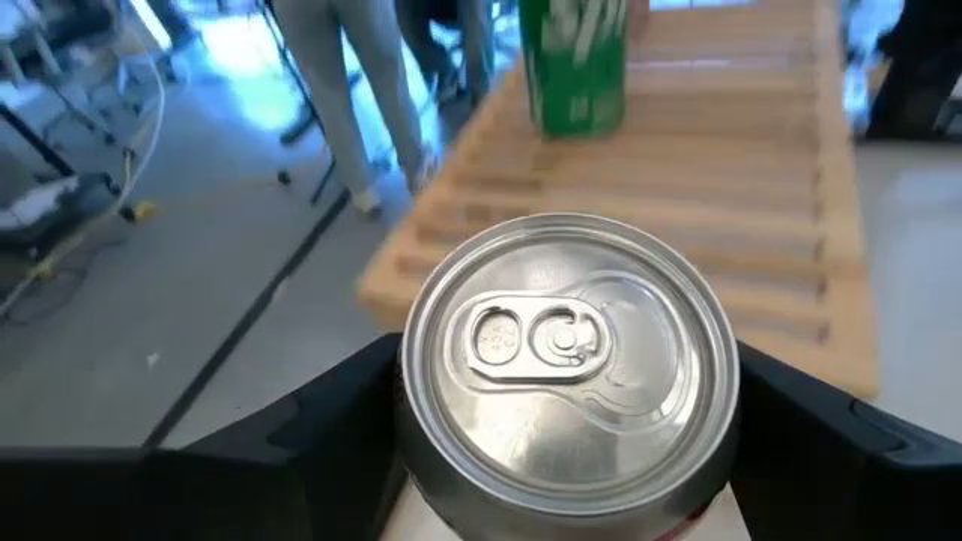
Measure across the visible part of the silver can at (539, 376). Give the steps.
Actual size ≈ 5.4 cm
Opposite edges: (403, 376), (738, 376)
Size in the image = 738 − 403 = 335 px
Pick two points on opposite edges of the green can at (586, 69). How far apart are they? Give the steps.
Actual size ≈ 6.0 cm
Opposite edges: (526, 69), (624, 69)
Size in the image = 624 − 526 = 98 px
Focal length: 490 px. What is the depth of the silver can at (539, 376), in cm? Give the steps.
Depth = focal length × actual size / size in the image = 490 × 5.4 / 335 = 7.9 cm
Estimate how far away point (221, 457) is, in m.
0.056
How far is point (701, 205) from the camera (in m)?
0.265
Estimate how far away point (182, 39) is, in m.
3.622
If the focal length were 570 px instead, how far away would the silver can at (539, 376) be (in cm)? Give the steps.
Depth = focal length × actual size / size in the image = 570 × 5.4 / 335 = 9.2 cm
